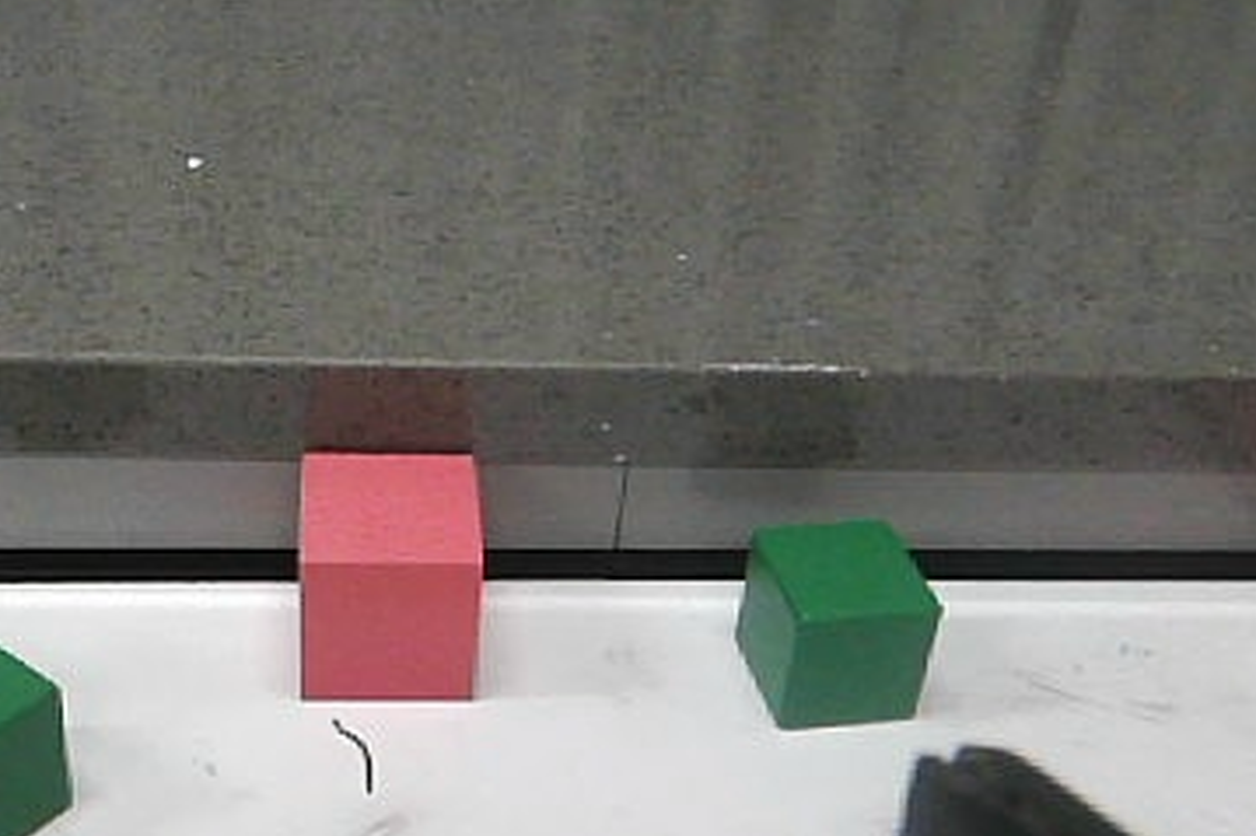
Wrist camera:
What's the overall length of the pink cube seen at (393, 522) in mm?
81
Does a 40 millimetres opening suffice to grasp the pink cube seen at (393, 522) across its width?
No
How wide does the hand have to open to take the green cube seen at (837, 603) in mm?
67
